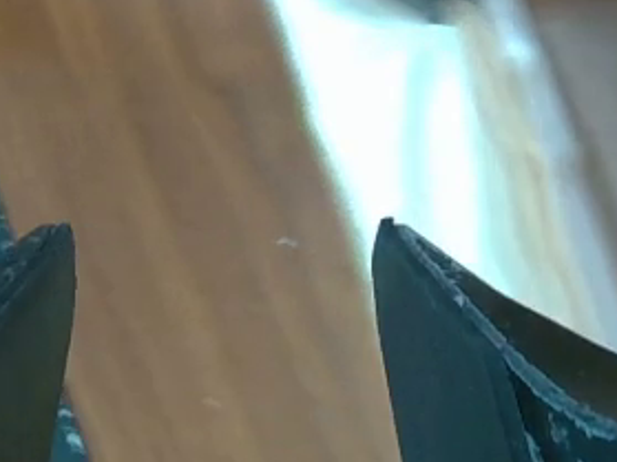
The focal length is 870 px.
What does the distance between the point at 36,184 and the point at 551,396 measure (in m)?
0.374

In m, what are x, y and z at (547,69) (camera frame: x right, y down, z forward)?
(0.073, -0.050, 0.270)

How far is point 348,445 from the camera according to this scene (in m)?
0.327

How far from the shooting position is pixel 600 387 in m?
0.084

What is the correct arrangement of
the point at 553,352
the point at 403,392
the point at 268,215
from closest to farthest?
the point at 553,352
the point at 403,392
the point at 268,215

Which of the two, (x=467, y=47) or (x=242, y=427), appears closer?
(x=467, y=47)

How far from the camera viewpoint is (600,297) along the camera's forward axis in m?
0.267

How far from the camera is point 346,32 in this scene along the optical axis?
29.8cm

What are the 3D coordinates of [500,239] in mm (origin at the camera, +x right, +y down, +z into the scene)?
(59, 2, 280)

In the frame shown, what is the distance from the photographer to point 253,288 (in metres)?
0.346

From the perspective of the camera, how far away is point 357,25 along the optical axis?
0.296m

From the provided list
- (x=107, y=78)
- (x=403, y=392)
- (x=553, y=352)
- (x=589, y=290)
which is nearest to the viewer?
(x=553, y=352)

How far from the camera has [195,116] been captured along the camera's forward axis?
13.97 inches

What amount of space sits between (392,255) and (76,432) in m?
0.316

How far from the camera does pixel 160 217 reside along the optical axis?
37.2cm

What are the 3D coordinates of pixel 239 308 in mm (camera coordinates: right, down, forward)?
(-28, 30, 351)

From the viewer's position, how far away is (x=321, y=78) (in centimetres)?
30.7

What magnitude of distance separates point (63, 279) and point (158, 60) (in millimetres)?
247

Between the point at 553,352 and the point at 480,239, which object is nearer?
the point at 553,352

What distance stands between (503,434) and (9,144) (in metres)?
0.388

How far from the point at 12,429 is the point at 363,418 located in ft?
0.747

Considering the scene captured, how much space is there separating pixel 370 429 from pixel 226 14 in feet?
0.546

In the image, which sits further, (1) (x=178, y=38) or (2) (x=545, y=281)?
(1) (x=178, y=38)
